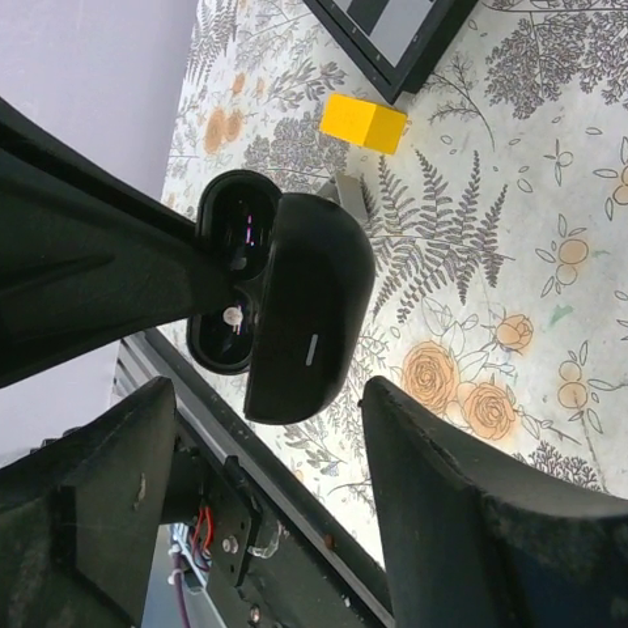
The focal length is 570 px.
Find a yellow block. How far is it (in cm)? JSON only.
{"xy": [364, 123], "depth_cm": 32.6}
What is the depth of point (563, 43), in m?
0.25
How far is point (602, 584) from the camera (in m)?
0.05
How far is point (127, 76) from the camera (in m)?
0.66
